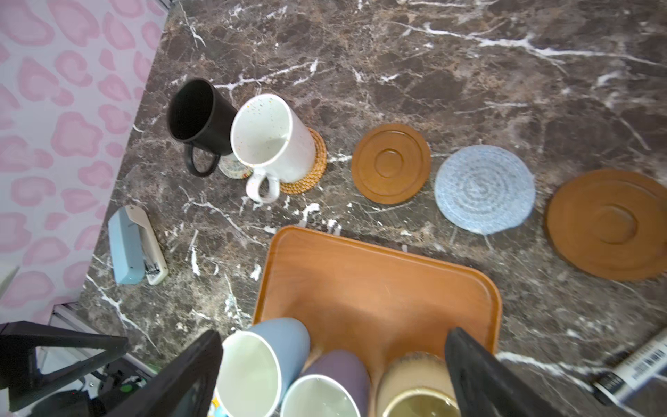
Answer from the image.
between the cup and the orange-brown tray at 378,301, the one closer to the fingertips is the orange-brown tray.
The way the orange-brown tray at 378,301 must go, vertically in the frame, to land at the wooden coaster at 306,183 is up.
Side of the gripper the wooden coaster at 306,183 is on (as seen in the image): left
